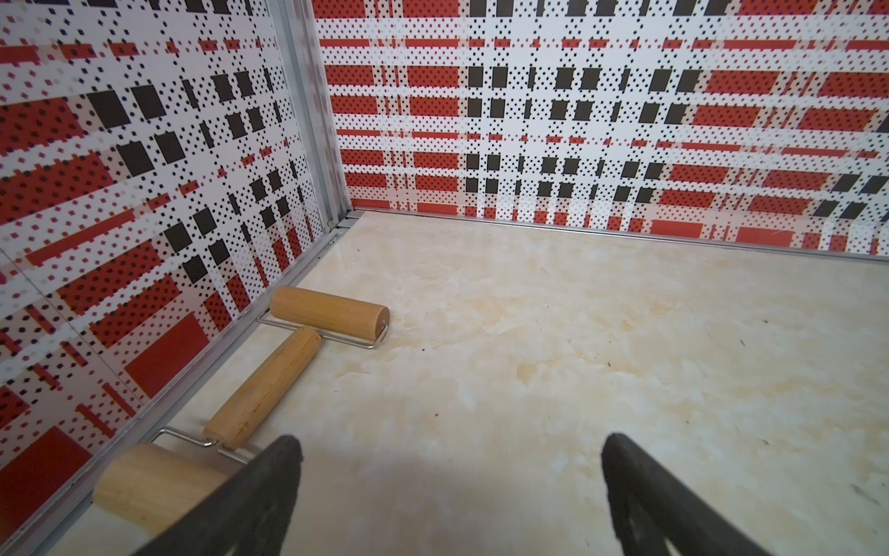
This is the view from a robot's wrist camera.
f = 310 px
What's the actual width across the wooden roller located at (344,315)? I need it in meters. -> The wooden roller located at (344,315): about 0.029 meters.
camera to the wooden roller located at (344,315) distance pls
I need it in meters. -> Roughly 0.270 meters.
